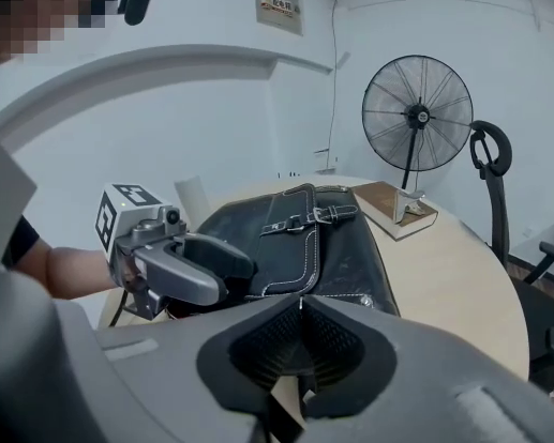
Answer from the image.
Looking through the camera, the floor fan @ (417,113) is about 27 in away.
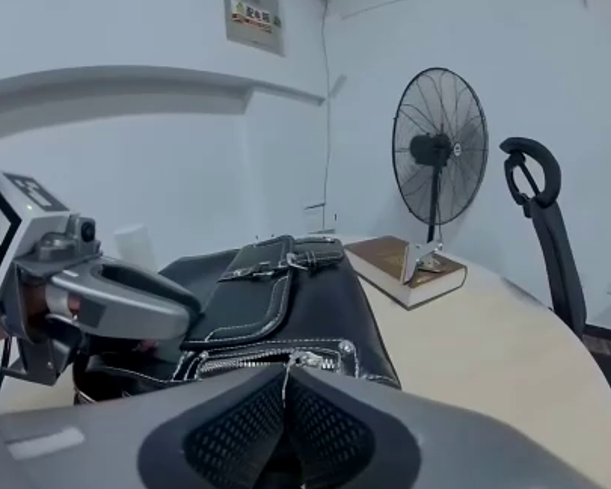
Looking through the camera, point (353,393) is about 3 in away.
